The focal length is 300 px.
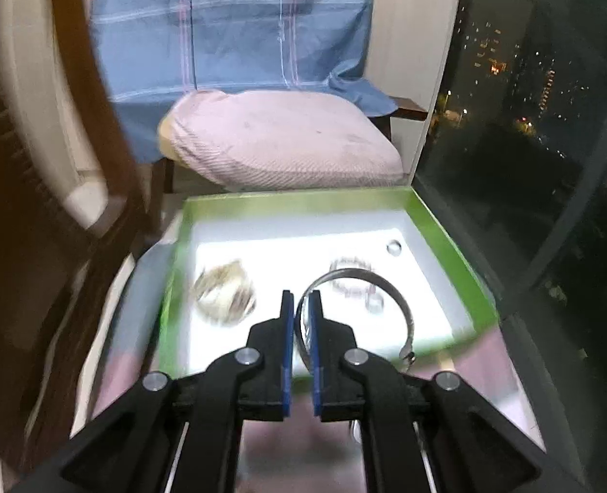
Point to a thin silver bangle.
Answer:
(395, 298)

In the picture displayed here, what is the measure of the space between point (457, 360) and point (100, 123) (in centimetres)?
42.3

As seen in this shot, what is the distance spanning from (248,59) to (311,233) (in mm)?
736

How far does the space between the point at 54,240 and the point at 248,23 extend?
2.925 ft

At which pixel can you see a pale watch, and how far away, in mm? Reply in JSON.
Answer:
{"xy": [226, 298], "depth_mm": 262}

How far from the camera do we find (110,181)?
25.2 centimetres

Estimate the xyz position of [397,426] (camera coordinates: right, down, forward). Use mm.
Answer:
(21, 40, 54)

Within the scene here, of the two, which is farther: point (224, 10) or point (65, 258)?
point (224, 10)

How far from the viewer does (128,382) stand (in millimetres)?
197

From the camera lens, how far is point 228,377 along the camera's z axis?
0.231 feet

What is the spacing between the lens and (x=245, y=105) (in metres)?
0.525

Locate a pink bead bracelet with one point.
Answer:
[353, 291]

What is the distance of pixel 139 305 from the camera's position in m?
0.251

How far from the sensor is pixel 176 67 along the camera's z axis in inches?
28.45

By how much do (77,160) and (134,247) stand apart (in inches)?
45.66

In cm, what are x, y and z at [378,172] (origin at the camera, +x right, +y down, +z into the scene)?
(10.8, -10.4, 40.6)

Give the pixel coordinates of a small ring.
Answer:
(394, 247)

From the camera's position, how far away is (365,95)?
812 mm

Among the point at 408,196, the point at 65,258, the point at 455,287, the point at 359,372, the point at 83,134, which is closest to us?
the point at 359,372

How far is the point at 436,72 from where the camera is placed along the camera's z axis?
3.077 ft

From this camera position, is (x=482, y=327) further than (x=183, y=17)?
No

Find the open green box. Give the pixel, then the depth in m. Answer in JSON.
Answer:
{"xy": [299, 199], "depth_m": 0.340}
